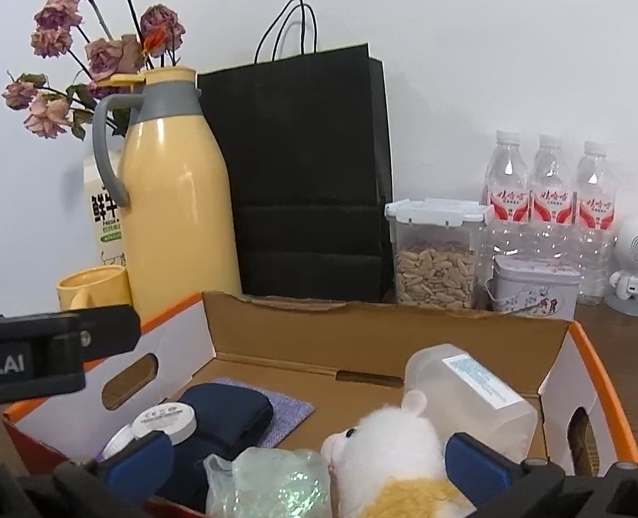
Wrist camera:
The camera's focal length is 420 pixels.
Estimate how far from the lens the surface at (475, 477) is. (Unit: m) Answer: 0.099 m.
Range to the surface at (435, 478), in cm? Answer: 15.6 cm.
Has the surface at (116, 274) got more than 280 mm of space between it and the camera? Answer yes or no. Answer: Yes.
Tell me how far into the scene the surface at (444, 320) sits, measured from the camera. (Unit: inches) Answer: 12.1 in.
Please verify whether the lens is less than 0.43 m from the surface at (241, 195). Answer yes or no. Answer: No.
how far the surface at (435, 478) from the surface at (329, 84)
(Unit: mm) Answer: 446 mm.
